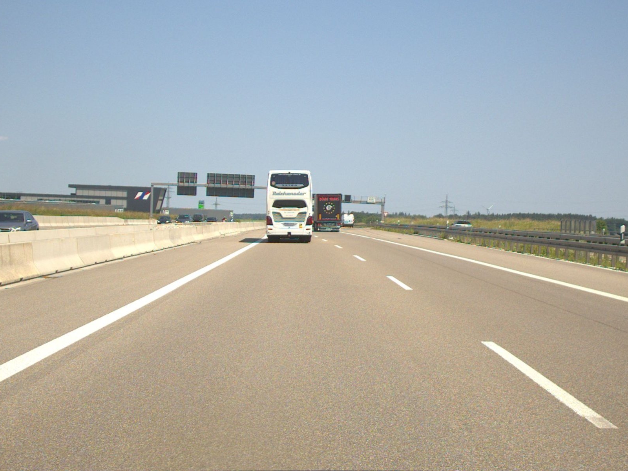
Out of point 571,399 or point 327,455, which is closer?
point 327,455

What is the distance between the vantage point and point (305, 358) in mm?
14137

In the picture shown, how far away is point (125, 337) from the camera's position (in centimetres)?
1621

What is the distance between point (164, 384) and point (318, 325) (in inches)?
252

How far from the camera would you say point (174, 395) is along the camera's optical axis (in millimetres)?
11176

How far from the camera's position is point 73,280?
2861 cm

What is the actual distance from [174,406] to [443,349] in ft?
17.8

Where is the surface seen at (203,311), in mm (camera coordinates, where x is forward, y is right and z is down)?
(20480, -1676, 1155)

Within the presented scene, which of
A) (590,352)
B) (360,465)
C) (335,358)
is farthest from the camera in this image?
(590,352)

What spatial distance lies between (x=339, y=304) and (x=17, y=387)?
1151cm

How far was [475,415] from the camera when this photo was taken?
1022 cm

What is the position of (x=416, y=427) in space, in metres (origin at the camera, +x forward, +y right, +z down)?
(9.58, 0.73, 1.36)

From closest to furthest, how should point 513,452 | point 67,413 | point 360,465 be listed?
point 360,465
point 513,452
point 67,413

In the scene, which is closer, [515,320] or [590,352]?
[590,352]

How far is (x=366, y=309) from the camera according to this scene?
21335 mm

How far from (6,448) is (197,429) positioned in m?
1.49

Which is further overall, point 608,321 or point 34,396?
point 608,321

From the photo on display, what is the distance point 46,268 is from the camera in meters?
30.6

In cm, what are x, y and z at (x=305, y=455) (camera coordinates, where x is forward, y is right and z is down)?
(842, -6, 137)

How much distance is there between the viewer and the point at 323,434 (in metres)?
9.28

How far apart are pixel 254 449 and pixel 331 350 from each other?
20.8 feet

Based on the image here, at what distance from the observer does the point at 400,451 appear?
8656 mm

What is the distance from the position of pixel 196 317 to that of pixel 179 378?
709cm
